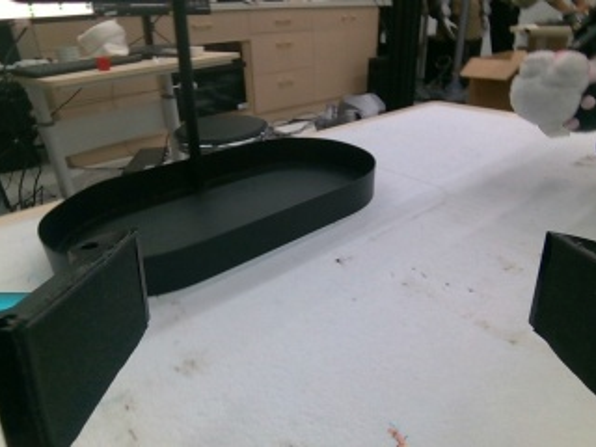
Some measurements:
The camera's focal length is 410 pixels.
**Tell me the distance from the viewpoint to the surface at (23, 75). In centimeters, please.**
Around 127.1 cm.

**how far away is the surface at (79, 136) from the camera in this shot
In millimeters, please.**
1707 mm, roughly.

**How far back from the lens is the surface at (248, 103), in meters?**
Roughly 2.933 m from the viewpoint.

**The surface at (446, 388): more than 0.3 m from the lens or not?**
No

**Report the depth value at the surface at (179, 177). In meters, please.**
I'd say 0.400 m.

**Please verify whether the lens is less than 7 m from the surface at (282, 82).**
Yes

